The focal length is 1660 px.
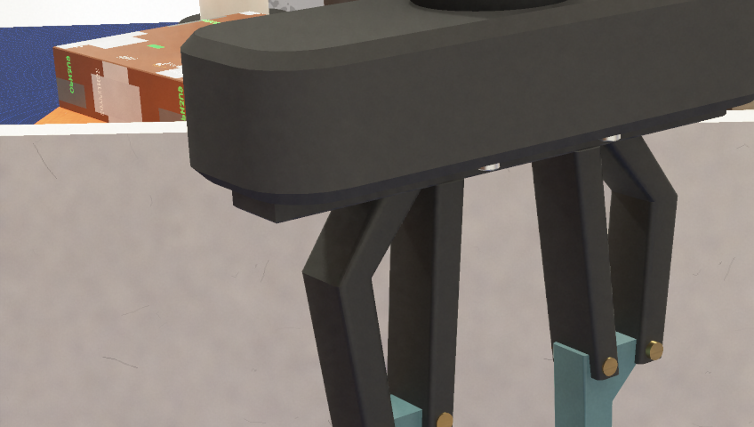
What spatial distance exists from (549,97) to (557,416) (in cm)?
9.6

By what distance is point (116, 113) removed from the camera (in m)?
1.305

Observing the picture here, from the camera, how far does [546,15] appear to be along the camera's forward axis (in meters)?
0.343

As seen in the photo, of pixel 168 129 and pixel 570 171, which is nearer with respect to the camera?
pixel 570 171

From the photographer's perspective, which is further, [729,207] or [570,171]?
[729,207]

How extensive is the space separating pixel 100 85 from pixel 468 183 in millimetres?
660

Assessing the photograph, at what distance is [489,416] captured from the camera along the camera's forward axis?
0.745 m

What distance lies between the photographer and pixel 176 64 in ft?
4.165

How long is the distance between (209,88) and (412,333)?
76mm

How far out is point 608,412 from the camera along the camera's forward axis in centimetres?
40.2

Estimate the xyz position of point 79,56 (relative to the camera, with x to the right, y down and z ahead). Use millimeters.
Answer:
(-239, -126, 1335)

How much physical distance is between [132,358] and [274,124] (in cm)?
46.6

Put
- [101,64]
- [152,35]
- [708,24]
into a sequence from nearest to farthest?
1. [708,24]
2. [101,64]
3. [152,35]

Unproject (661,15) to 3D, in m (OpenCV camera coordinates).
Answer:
(0.061, -0.043, 0.359)

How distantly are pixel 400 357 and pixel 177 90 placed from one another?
86.8cm

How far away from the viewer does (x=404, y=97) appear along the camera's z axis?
0.324 meters

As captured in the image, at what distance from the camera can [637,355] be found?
1.321ft

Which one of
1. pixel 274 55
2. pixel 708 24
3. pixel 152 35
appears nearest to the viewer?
pixel 274 55

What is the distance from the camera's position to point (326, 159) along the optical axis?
318 millimetres

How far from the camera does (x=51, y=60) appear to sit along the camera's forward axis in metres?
5.569

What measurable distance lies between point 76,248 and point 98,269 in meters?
0.014

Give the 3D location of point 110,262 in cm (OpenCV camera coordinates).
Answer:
(-12.0, 2.2, 75.2)
